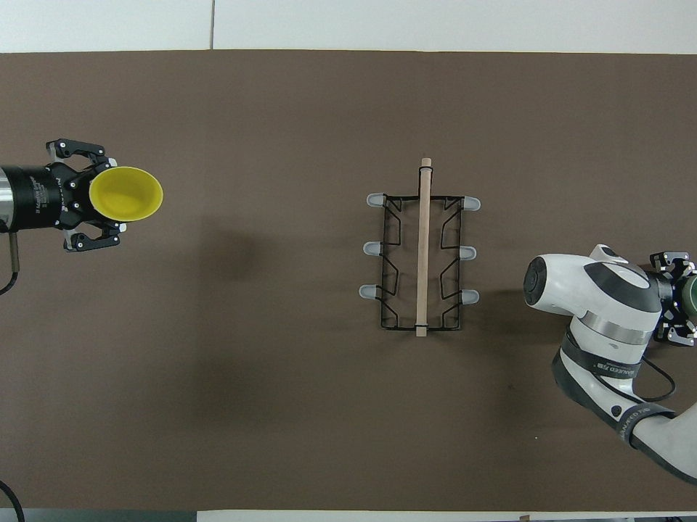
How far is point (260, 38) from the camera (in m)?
0.905
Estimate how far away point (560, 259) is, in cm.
68.0
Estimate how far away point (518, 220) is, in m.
0.870
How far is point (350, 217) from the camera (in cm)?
87.0
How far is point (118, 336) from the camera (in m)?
0.842
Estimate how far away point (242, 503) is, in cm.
81.3
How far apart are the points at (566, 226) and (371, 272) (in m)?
0.348
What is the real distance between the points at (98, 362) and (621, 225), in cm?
92.4
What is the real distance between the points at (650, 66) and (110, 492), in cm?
117.5
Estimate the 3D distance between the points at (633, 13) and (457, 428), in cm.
80.9
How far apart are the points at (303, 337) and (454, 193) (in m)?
0.359
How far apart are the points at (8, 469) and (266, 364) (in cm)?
44.8
